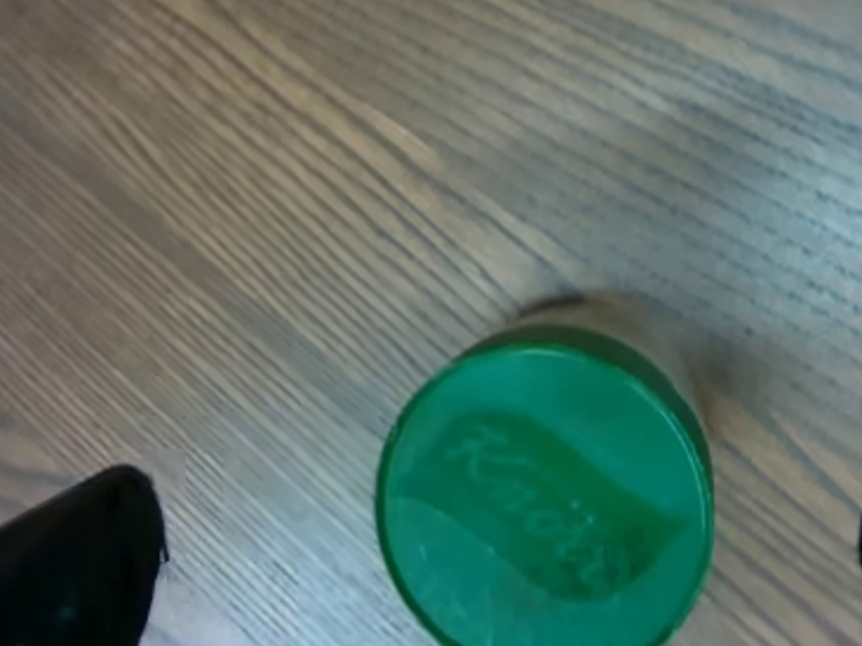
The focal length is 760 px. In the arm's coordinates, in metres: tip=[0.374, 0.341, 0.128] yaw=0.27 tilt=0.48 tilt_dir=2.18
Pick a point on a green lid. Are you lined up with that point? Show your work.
Green lid: pixel (548, 466)
Where the gripper would land: (561, 421)
Offset right in the image ≈ -0.002 m
Offset up in the image ≈ -0.008 m
Image right, in the arm's axes = (cos(yaw), sin(yaw)) = (cos(0.27), sin(0.27)) = (0.964, 0.267)
Image up, in the arm's axes = (-sin(yaw), cos(yaw)) = (-0.267, 0.964)
Move = offset right × image right + offset up × image up = -0.002 × (0.964, 0.267) + (-0.008) × (-0.267, 0.964) = (0.000, -0.008) m
Target = tip + move = (0.374, 0.341) + (0.000, -0.008) = (0.374, 0.333) m
Length of the move = √(0.000² + (-0.008)²) = 0.008 m
Lined up (within 0.02 m)? 0.008 < 0.02, so yes
